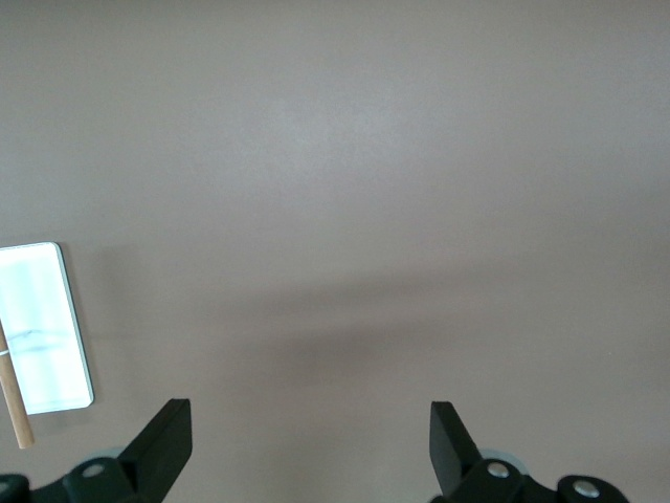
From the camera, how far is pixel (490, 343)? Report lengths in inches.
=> 22.5
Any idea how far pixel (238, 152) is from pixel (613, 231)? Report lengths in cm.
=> 52.0
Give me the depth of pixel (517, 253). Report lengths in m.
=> 0.554
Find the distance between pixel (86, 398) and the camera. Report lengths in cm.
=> 58.0
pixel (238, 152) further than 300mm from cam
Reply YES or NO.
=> YES
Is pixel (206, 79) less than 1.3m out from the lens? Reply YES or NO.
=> YES
